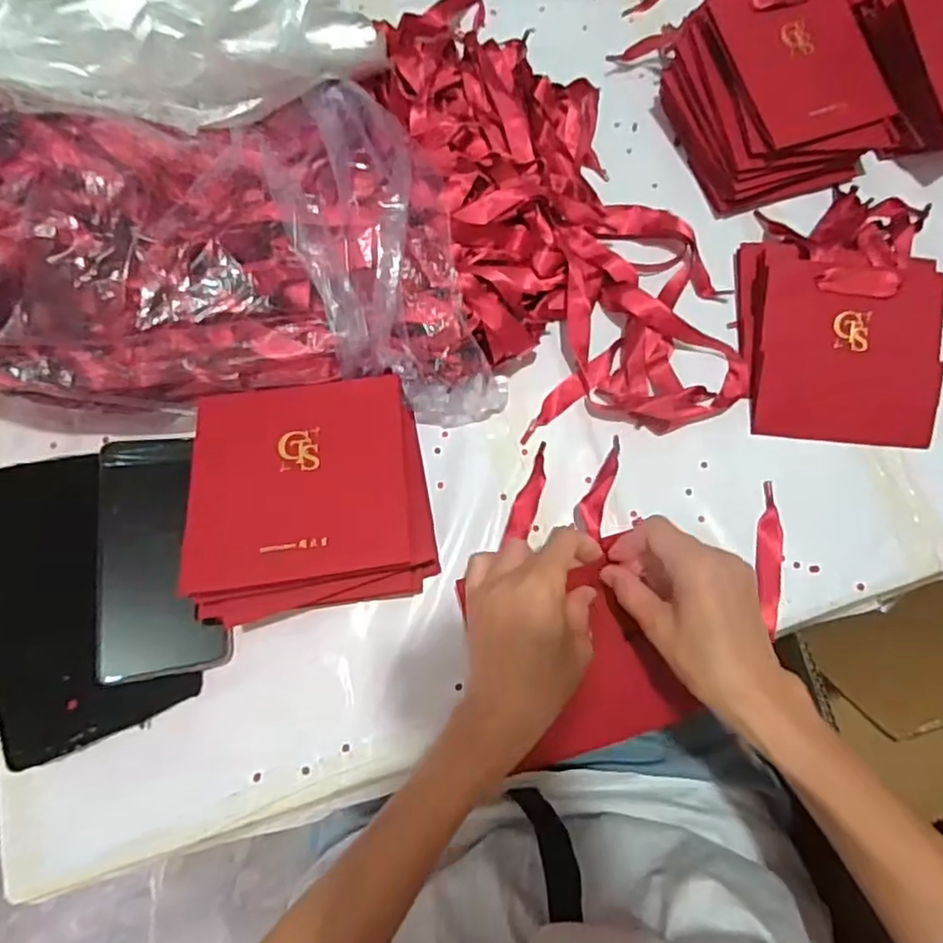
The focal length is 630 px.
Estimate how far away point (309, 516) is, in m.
0.407
